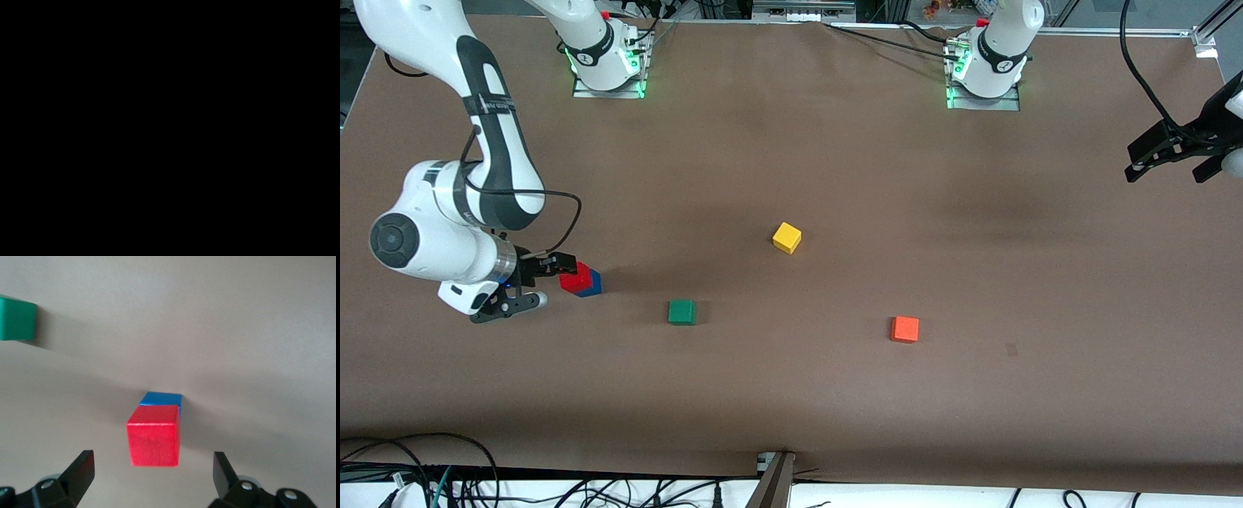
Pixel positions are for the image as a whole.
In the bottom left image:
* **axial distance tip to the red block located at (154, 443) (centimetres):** 4.5
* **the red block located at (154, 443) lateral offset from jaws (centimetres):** 0.4 left
